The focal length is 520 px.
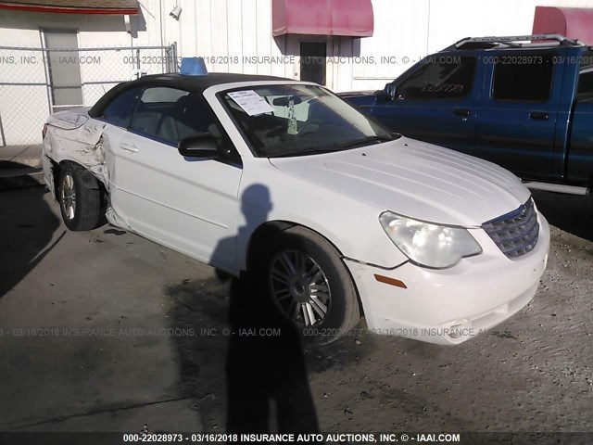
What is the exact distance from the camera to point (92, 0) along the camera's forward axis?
9.78m

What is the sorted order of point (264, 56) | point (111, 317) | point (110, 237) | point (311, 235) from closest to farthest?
point (311, 235) < point (111, 317) < point (110, 237) < point (264, 56)

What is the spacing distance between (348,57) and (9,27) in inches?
287

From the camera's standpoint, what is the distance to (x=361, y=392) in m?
2.94

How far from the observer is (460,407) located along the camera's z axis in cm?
283

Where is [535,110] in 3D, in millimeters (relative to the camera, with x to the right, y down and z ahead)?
(2475, -1158, 5430)

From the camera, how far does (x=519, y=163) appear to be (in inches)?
221

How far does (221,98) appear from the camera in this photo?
151 inches

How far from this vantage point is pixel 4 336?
3393mm

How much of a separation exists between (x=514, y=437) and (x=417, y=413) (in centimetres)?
48

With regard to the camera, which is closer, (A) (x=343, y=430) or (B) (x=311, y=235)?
(A) (x=343, y=430)

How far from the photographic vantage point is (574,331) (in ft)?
12.0

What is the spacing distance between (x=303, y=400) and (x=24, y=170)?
6.84 meters

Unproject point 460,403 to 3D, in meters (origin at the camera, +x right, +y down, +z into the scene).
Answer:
(0.90, 0.99, 2.86)

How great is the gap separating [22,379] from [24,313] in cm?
87

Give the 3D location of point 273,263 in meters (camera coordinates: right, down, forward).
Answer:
(-0.15, 0.27, 3.38)

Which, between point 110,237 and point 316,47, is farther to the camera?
point 316,47

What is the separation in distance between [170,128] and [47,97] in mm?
7523

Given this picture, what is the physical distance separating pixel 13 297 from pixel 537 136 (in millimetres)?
5073

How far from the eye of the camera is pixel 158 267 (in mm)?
4590

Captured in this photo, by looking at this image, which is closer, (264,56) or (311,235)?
(311,235)

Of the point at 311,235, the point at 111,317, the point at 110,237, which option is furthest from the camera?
the point at 110,237

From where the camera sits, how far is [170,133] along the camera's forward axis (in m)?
4.07
